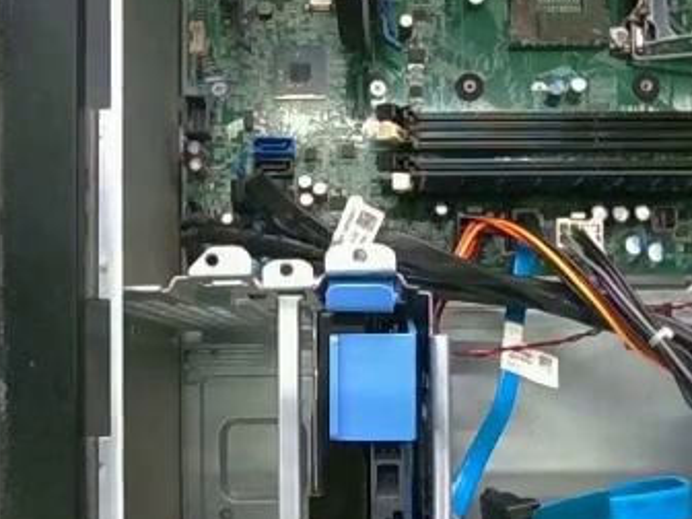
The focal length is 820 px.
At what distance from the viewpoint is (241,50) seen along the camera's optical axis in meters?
0.36

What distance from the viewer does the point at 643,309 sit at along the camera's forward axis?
0.28 metres

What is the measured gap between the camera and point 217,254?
0.666 ft

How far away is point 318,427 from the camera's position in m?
0.20

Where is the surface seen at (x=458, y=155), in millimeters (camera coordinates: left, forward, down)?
(-47, 344, -42)

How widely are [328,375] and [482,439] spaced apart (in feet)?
0.33

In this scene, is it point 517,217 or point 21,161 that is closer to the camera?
point 21,161

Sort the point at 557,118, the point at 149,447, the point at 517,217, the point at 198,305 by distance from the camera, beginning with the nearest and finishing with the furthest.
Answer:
the point at 198,305 < the point at 149,447 < the point at 517,217 < the point at 557,118

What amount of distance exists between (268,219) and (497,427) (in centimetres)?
11.0

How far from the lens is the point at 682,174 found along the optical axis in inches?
12.30

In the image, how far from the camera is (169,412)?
0.33m

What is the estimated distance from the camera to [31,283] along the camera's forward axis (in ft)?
0.61

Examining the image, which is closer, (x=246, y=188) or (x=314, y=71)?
(x=246, y=188)

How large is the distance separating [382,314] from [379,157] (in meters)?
0.15

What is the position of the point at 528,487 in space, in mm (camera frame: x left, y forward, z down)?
(-79, 343, 99)

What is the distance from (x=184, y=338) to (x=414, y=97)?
5.58 inches

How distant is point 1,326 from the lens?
0.19 meters

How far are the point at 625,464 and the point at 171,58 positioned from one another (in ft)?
0.83

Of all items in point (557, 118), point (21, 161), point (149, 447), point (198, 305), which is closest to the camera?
point (21, 161)

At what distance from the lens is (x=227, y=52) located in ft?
1.18

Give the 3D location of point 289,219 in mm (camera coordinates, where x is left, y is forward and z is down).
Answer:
(19, 288, -13)

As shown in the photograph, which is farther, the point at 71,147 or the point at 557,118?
the point at 557,118

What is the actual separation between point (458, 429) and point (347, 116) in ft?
0.46
